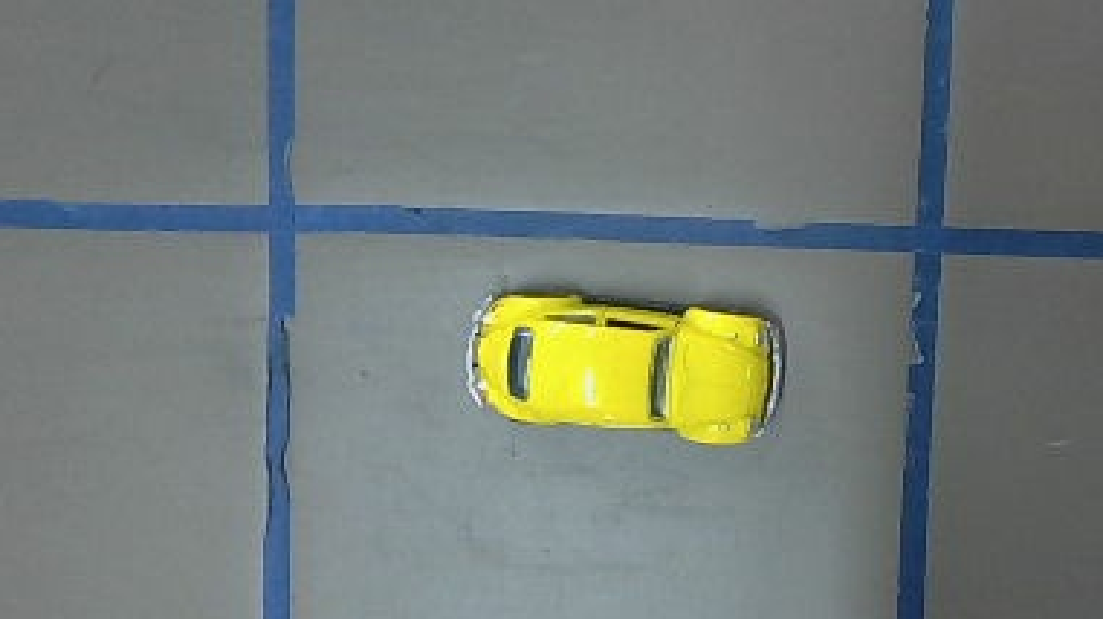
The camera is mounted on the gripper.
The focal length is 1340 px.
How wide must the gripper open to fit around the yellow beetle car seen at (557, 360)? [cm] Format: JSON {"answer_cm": 4.3}
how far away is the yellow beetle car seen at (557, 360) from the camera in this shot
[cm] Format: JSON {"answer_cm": 46.5}
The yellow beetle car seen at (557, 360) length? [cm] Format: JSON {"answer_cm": 11.1}
